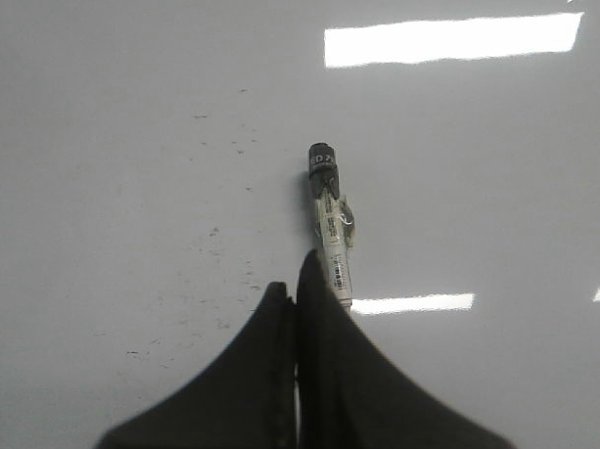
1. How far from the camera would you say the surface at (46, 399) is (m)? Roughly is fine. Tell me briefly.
Maybe 0.32 metres.
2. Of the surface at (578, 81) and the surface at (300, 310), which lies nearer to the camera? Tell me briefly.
The surface at (300, 310), by the look of it.
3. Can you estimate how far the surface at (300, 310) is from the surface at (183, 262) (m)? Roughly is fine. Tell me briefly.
Roughly 0.25 metres.
